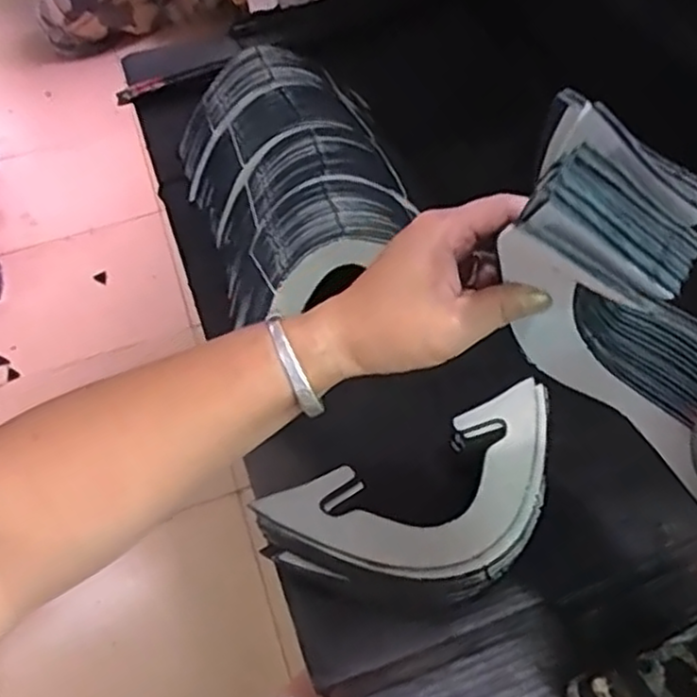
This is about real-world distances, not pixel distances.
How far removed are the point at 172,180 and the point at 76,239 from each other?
4.182 ft

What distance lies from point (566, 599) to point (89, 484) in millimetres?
400

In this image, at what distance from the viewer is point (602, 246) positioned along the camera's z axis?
0.271 meters

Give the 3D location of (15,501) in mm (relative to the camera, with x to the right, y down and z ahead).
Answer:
(-158, 73, 342)

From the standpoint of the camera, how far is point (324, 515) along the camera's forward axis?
57.0 cm

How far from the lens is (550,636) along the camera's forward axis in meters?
0.555

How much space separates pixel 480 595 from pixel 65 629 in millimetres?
1119

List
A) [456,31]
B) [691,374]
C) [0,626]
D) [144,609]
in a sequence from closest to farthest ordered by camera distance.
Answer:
1. [0,626]
2. [691,374]
3. [456,31]
4. [144,609]

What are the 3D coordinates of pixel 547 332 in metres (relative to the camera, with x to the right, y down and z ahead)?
(0.109, -0.009, 0.394)

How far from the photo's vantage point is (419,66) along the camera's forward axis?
1.309 metres

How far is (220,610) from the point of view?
1.366 metres

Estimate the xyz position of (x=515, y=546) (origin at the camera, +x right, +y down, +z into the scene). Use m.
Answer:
(0.127, 0.151, 0.550)

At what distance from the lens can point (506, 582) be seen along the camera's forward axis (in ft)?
1.916

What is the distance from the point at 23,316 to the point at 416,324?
190.6cm

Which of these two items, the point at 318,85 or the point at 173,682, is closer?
the point at 318,85

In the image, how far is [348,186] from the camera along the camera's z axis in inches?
29.29

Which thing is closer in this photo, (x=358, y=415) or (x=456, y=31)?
(x=358, y=415)

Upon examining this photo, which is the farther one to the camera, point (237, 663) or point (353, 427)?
point (237, 663)

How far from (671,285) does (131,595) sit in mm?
1351

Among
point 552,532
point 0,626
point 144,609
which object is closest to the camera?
point 0,626

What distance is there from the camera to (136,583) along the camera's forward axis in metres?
1.429

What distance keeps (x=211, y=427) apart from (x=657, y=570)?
0.399m

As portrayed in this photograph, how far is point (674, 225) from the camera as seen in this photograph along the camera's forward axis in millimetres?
294
